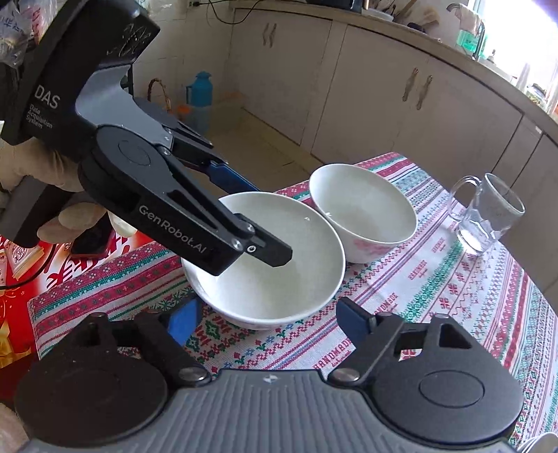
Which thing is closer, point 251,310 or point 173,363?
point 173,363

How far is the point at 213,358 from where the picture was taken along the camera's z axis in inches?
6.50

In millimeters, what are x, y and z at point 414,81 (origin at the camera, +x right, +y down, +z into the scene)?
(504, -554, 679)

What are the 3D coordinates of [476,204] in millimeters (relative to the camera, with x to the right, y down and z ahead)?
(275, -47, 262)

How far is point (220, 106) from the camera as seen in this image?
1364 mm

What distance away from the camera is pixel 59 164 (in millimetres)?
94

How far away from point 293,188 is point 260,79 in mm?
1285

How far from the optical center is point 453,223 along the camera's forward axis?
0.32 metres

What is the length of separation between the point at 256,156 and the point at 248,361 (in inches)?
50.61

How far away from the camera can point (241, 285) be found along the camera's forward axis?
0.20m

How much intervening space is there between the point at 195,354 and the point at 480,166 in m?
0.94

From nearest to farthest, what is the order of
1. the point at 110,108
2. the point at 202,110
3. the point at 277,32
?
1. the point at 110,108
2. the point at 277,32
3. the point at 202,110

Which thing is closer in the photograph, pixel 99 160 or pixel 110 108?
pixel 99 160

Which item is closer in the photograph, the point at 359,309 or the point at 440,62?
the point at 359,309

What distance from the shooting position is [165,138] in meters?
0.14

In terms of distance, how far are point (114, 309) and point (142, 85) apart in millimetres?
1466

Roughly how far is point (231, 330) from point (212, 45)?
165.3 cm

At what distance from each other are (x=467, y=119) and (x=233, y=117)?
4.235ft

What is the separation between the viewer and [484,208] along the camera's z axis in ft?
0.82

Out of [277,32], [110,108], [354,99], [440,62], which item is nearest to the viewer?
[110,108]

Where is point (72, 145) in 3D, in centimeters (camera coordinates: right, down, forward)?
(-8.7, -4.1, 8.4)

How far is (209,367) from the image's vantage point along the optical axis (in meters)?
0.16

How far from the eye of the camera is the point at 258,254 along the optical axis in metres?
0.15
